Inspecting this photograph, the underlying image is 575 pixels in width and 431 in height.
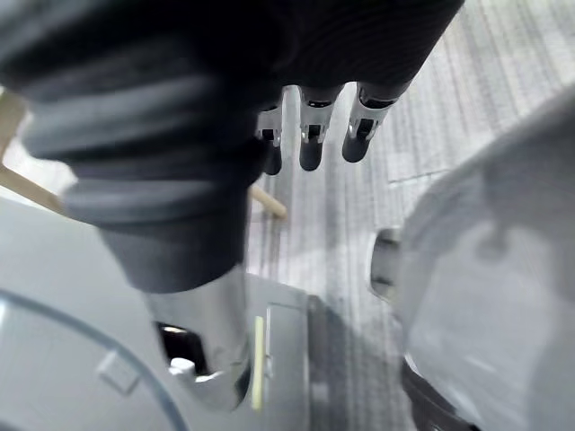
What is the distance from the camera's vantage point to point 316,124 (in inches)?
5.77

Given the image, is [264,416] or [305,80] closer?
[305,80]

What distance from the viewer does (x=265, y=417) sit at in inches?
11.46

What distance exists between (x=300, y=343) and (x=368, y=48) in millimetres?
389

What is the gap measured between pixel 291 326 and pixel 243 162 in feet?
1.198

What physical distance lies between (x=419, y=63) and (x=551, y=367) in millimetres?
188

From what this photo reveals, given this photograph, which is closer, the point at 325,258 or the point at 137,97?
the point at 137,97

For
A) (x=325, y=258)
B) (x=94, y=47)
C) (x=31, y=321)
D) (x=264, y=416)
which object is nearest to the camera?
(x=94, y=47)

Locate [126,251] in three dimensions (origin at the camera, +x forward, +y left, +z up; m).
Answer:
(0.047, 0.027, -0.005)

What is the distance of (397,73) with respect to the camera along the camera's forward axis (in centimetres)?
7.9

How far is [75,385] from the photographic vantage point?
160 millimetres

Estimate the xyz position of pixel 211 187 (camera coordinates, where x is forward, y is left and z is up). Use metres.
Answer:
(0.045, 0.011, 0.006)

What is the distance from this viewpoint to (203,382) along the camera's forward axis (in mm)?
64

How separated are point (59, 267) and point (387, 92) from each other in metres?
0.201

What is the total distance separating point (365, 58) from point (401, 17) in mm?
13

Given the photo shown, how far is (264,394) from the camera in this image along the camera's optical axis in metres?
0.299

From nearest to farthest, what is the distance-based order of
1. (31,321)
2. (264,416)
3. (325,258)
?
(31,321)
(264,416)
(325,258)

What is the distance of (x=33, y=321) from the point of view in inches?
5.90

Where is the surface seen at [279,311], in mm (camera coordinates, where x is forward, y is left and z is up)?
(362, 1, -115)

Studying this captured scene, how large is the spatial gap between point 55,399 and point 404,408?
378 mm

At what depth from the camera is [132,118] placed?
0.040 meters

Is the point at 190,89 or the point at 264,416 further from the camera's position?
the point at 264,416

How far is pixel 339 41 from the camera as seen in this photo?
61mm
